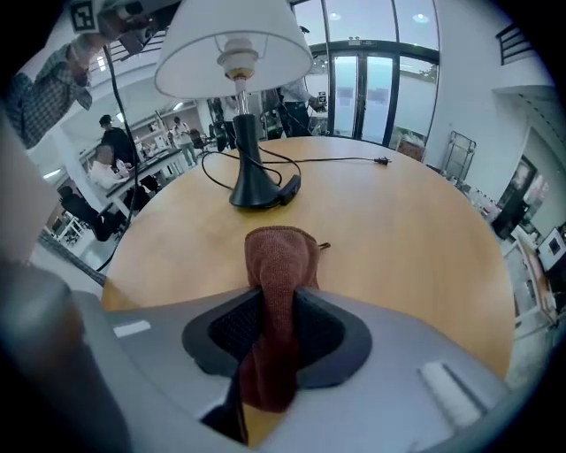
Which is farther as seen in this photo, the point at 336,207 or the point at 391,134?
the point at 391,134

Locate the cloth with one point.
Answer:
[280, 261]

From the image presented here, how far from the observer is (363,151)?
40.0 cm

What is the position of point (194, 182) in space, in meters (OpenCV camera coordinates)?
(-0.250, -0.118, 0.338)

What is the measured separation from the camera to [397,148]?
2130 mm

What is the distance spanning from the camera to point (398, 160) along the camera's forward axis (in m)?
0.34

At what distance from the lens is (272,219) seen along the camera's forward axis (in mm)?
191

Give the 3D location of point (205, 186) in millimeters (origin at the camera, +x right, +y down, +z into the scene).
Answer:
(-189, -94, 305)

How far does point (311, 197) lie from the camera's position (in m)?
0.22

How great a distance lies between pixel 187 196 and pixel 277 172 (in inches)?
8.91

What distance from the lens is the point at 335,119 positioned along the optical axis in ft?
9.42

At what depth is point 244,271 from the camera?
138mm

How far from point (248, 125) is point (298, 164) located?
193 millimetres

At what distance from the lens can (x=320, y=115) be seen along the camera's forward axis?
296.0 centimetres

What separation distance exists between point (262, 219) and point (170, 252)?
0.489ft

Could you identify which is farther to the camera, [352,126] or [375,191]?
[352,126]

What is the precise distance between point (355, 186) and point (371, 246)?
144 millimetres

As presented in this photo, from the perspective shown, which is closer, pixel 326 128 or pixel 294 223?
pixel 294 223
